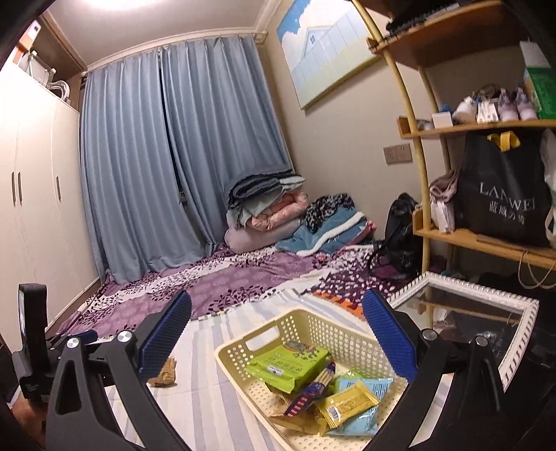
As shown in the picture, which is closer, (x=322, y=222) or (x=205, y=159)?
(x=322, y=222)

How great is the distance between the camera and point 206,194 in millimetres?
1643

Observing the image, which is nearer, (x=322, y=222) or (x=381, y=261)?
(x=381, y=261)

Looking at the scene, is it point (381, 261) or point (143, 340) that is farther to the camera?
point (381, 261)

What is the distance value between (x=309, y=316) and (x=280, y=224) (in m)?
1.128

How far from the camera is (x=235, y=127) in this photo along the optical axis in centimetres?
169.9

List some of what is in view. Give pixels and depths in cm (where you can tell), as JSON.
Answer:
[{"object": "yellow packet", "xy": [347, 404], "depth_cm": 19.5}, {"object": "dark blue striped stick pack", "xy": [309, 394], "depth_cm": 20.4}, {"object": "green packet", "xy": [290, 364], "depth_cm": 28.6}, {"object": "light blue packet", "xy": [361, 421]}]

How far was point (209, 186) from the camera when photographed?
164.7 centimetres

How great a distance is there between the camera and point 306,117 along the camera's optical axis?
151.5 centimetres

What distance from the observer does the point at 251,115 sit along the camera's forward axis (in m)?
1.718

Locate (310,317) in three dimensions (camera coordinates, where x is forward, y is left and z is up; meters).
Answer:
(0.375, -0.062, -0.167)

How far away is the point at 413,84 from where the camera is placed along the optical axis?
62.1 cm

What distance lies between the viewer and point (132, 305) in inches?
37.58

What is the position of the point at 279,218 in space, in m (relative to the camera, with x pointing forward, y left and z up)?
(1.466, -0.016, 0.073)

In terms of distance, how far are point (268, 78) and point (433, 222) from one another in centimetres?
193.1

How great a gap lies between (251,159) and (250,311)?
1394 mm

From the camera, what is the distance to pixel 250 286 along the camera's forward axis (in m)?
1.004

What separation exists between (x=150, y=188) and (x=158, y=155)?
0.268 metres
